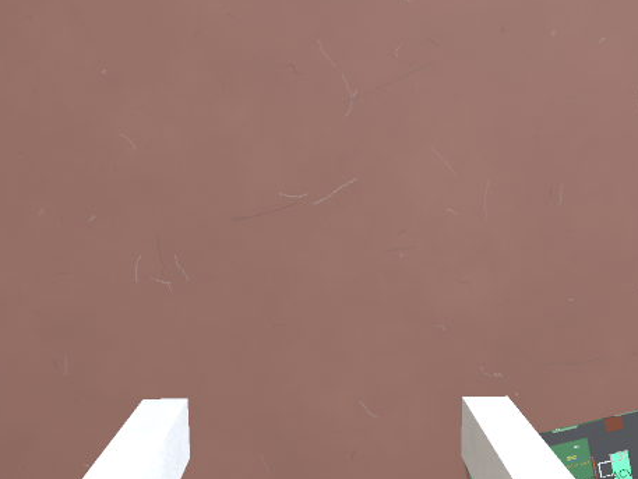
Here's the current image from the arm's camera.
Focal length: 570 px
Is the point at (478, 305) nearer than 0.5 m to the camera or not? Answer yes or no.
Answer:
yes
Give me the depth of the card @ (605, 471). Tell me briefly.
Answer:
0.261 m, roughly.
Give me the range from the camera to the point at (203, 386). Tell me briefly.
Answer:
Roughly 0.249 m from the viewpoint.
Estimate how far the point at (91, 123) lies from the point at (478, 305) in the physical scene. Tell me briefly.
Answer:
About 0.181 m, straight-line.
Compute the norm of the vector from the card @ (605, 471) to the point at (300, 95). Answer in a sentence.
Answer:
It comes to 0.215 m.
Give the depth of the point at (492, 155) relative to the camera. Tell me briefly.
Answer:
Somewhere near 0.240 m.
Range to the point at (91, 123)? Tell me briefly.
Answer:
0.232 m from the camera.
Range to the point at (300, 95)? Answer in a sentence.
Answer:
I'd say 0.233 m.
